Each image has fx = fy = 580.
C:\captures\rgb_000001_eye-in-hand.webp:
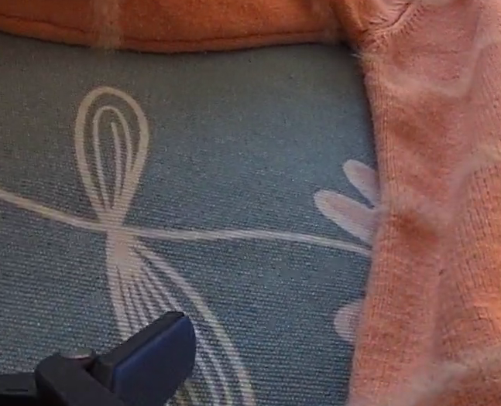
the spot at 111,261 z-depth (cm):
17.4
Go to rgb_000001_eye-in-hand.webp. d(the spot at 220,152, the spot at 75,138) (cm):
5.4
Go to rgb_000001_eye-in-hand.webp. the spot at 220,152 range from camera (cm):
21.4
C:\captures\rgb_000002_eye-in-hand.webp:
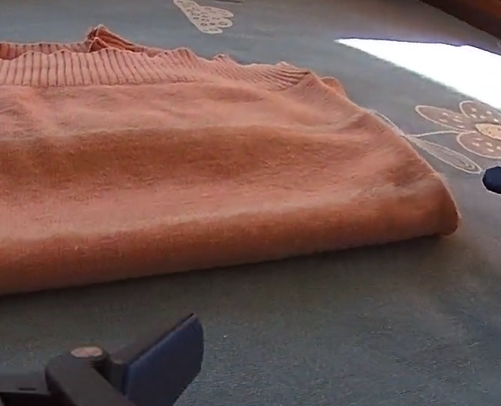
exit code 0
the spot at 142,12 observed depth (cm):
64.6
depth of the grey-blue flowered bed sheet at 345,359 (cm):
25.1
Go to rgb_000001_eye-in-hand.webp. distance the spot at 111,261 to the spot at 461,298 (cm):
10.5
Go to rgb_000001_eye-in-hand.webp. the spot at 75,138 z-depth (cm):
19.6
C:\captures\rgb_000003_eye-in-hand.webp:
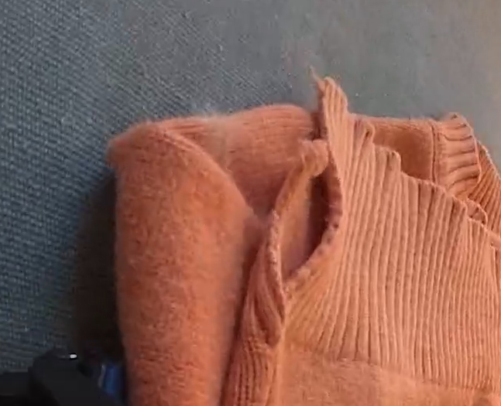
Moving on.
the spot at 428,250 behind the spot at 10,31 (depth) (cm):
12.3
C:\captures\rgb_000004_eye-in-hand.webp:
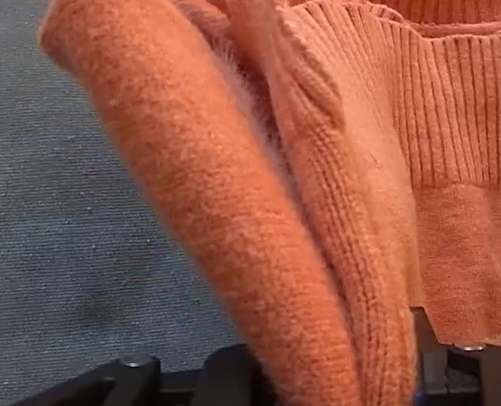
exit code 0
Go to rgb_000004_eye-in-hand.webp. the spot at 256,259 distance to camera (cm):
9.5
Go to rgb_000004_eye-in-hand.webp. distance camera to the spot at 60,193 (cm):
25.2
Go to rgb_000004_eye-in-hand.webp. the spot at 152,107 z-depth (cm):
9.6
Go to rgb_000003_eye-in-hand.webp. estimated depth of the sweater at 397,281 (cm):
21.3
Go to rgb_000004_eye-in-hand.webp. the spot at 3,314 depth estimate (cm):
23.3
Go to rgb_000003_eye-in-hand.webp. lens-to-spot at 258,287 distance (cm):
13.7
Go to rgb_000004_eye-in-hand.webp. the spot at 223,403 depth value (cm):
8.5
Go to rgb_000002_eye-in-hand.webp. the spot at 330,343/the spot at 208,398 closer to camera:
spot at 208,398
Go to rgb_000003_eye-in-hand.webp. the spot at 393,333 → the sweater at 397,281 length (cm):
2.2
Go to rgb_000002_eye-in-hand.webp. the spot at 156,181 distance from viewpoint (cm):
32.3
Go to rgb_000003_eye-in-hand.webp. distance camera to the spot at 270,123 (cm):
16.1
